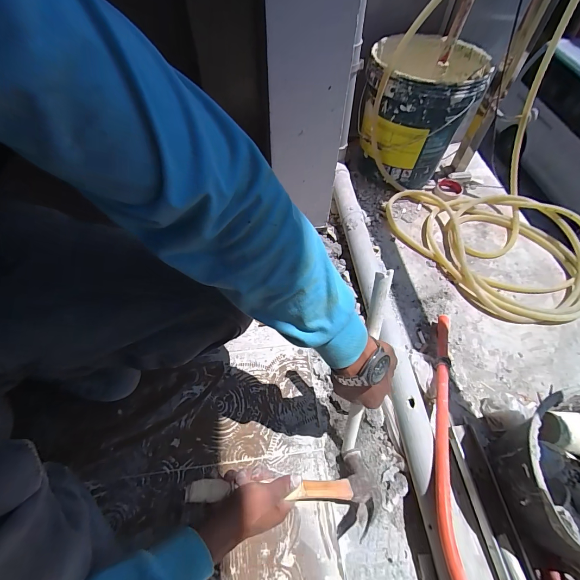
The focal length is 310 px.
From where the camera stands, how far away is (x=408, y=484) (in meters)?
0.543

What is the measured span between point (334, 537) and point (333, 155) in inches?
27.39

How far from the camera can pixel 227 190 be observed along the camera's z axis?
0.229 metres

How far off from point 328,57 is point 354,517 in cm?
77.4

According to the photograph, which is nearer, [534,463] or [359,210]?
[534,463]

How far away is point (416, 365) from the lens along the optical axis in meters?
0.656

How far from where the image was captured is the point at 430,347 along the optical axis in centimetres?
70.9

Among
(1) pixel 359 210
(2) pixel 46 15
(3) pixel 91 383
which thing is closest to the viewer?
(2) pixel 46 15

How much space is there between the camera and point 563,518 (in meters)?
0.414

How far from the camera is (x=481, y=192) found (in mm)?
1026

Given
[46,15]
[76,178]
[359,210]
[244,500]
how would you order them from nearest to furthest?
[46,15] < [76,178] < [244,500] < [359,210]

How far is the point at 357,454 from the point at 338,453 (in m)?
0.043

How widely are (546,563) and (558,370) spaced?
1.231 feet

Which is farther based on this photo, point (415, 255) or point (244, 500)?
point (415, 255)

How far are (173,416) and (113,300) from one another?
0.329m

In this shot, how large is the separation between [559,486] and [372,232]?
0.653 meters

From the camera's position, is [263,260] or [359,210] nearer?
[263,260]

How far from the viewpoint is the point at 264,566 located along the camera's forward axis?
46.1cm

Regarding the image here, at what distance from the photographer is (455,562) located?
43.4cm

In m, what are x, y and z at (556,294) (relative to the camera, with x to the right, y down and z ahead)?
(0.688, 0.012, 0.797)

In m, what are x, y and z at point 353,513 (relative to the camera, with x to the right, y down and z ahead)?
(0.104, 0.364, 0.503)

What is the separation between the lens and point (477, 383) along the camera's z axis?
669 mm

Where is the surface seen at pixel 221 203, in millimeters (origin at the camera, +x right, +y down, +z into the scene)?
(-51, -65, 230)
